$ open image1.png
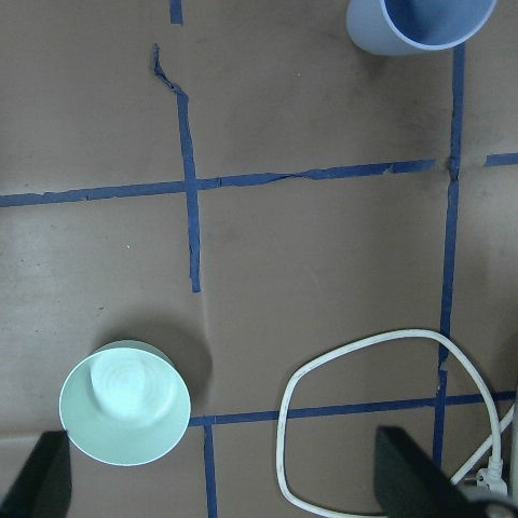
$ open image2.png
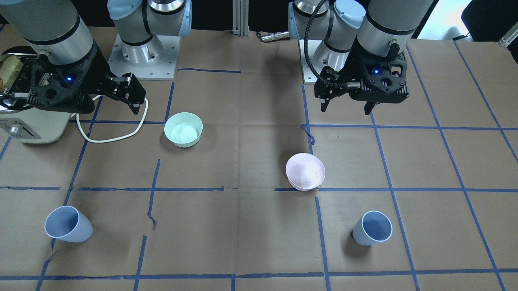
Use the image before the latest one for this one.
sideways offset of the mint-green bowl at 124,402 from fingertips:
Left: 71 millimeters.
